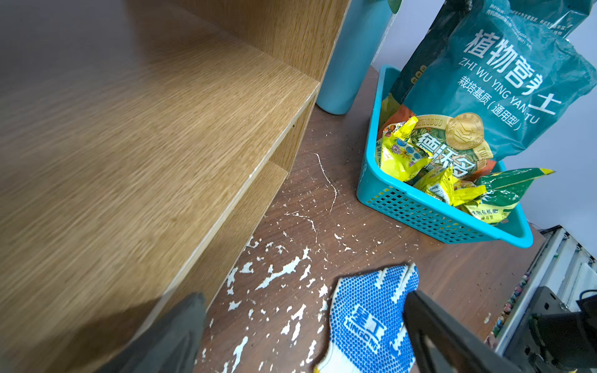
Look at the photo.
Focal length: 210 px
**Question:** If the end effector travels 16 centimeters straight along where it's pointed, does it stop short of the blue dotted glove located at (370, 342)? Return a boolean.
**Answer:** False

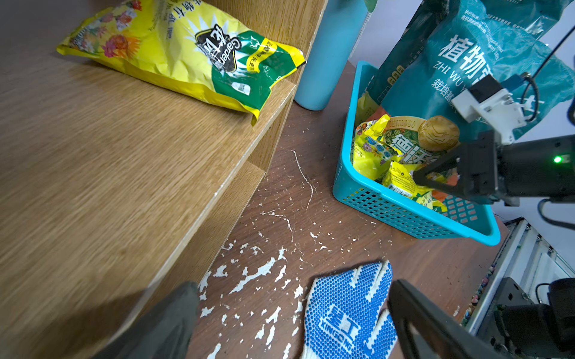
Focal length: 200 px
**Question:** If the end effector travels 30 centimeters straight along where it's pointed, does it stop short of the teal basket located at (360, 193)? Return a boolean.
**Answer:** False

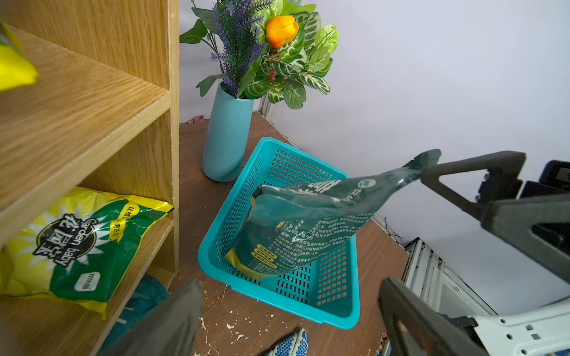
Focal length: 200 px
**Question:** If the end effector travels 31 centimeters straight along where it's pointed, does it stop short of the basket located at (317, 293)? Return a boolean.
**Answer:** False

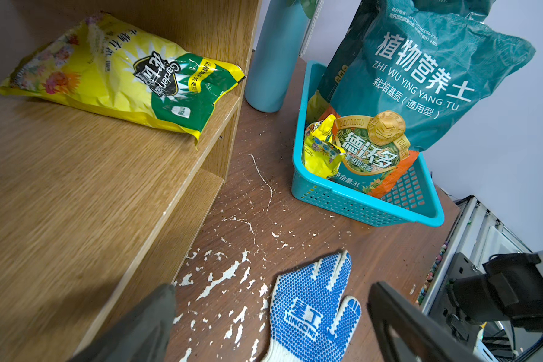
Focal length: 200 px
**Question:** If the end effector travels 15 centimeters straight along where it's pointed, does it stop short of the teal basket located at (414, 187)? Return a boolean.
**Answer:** True

